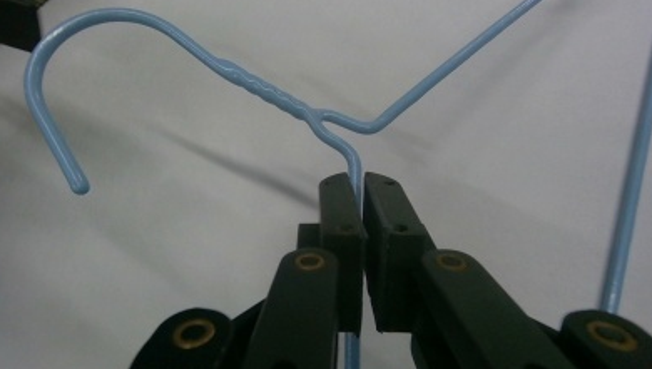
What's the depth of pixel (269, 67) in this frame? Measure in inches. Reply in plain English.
The estimated depth of pixel (269, 67) from the camera is 8 in.
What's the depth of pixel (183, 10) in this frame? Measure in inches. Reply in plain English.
The estimated depth of pixel (183, 10) from the camera is 9 in.
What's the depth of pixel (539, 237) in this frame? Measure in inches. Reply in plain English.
The estimated depth of pixel (539, 237) from the camera is 5 in.
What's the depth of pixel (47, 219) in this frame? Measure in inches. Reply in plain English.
The estimated depth of pixel (47, 219) from the camera is 7 in.
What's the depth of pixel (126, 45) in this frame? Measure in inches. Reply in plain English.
The estimated depth of pixel (126, 45) from the camera is 8 in.
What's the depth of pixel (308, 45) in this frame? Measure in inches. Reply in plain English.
The estimated depth of pixel (308, 45) from the camera is 8 in.
